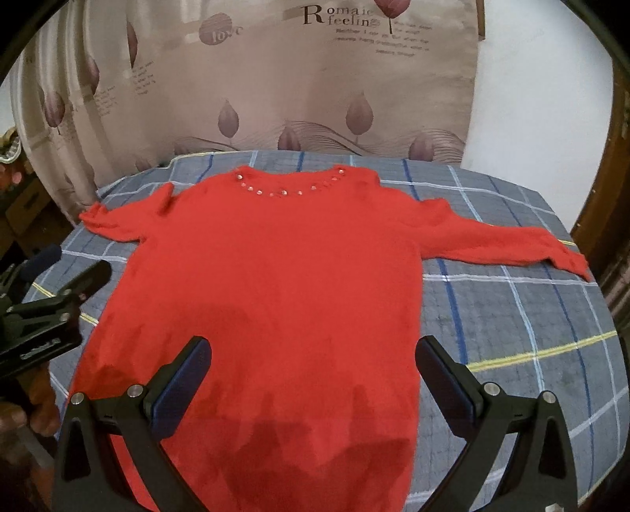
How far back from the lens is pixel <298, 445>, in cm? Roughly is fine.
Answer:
It's about 14 cm away.
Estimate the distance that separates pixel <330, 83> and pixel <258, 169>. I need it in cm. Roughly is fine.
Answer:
22 cm
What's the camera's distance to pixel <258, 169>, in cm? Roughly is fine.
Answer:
Roughly 44 cm.
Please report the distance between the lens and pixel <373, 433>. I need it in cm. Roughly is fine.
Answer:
It's roughly 14 cm from the lens.
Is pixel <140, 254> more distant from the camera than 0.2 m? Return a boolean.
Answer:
True
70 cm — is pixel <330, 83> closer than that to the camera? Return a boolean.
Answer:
True
